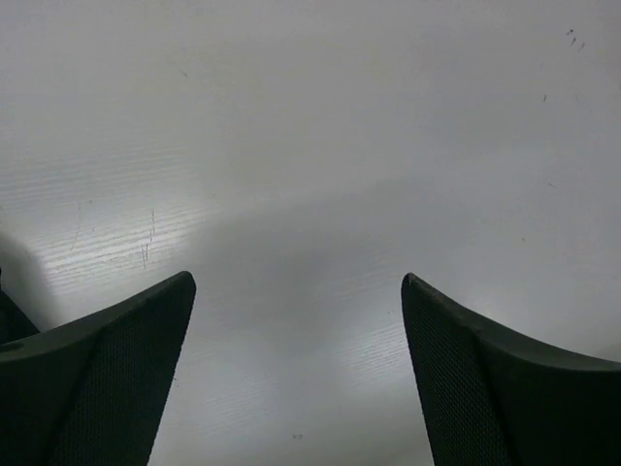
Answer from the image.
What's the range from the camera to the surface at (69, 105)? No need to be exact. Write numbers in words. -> Twenty-nine centimetres
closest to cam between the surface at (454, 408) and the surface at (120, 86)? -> The surface at (454, 408)
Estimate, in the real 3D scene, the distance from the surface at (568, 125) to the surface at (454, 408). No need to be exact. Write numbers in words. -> Forty-six centimetres
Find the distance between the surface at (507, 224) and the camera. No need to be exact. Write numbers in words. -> Forty centimetres
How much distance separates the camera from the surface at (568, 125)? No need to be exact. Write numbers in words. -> Forty-three centimetres
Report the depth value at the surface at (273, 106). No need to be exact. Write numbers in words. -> Thirty-four centimetres
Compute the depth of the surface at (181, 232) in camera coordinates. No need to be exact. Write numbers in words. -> Thirty-one centimetres
